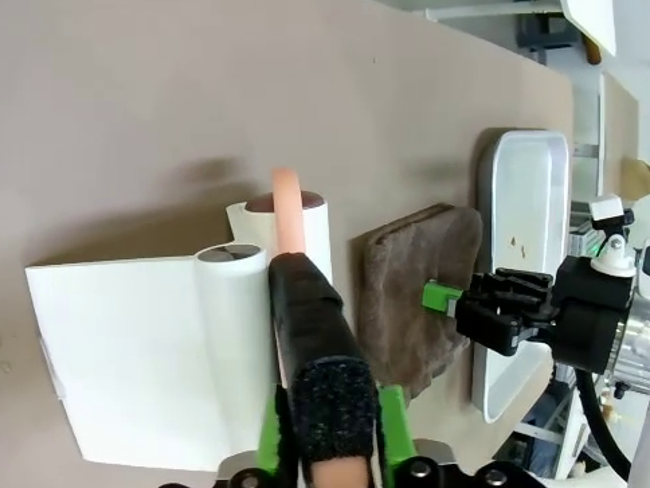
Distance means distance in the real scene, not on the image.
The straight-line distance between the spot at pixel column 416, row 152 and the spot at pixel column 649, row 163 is 3318 mm.
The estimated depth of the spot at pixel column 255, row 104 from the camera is 269 mm.
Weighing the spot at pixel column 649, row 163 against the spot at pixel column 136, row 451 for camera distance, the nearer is the spot at pixel column 136, row 451.
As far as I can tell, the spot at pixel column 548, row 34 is 2888 mm from the camera.
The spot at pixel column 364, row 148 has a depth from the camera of 346 mm.
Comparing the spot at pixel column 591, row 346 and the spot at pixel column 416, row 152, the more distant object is the spot at pixel column 416, row 152.
